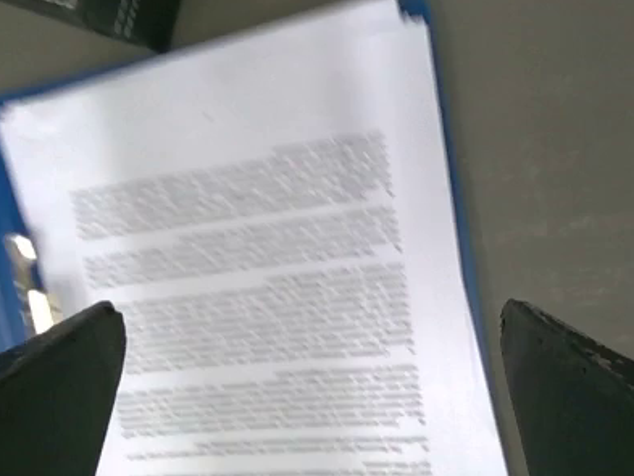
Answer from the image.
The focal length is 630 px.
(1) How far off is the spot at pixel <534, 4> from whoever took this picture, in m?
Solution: about 0.267 metres
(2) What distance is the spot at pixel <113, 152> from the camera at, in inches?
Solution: about 12.2 inches
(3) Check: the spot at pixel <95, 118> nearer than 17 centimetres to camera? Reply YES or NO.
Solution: NO
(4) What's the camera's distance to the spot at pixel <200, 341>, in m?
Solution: about 0.320 metres
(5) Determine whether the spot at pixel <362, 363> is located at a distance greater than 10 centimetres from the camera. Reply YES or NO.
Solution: YES
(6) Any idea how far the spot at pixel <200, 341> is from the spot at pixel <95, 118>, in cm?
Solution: about 12.2 centimetres
